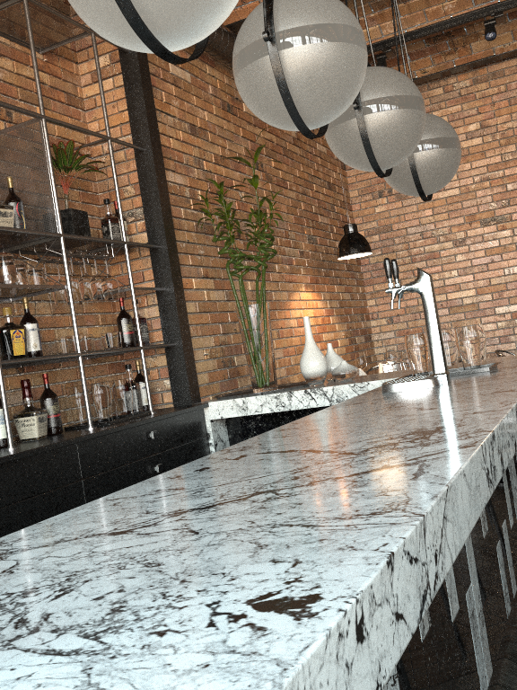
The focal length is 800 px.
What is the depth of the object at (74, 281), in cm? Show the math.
Opposite edges: (72, 257), (77, 301)
True size ≈ 22.2 cm
Apparent size = √((77 - 72)² + (301 - 257)²) = 44 px
Distance from the camera = focal length × true size / apparent size = 800 × 22.2 / 44 = 403.6 cm
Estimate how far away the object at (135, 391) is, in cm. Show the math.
Opposite edges: (128, 363), (139, 412)
True size ≈ 27.7 cm
Apparent size = √((139 - 128)² + (412 - 363)²) = 50 px
Distance from the camera = focal length × true size / apparent size = 800 × 27.7 / 50 = 443.2 cm
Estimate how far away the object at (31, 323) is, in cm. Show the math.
Opposite edges: (24, 297), (35, 356)
True size ≈ 28.2 cm
Apparent size = √((35 - 24)² + (356 - 297)²) = 60 px
Distance from the camera = focal length × true size / apparent size = 800 × 28.2 / 60 = 376.0 cm
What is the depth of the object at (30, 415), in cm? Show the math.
Opposite edges: (24, 379), (34, 439)
True size ≈ 27.8 cm
Apparent size = √((34 - 24)² + (439 - 379)²) = 61 px
Distance from the camera = focal length × true size / apparent size = 800 × 27.8 / 61 = 364.6 cm
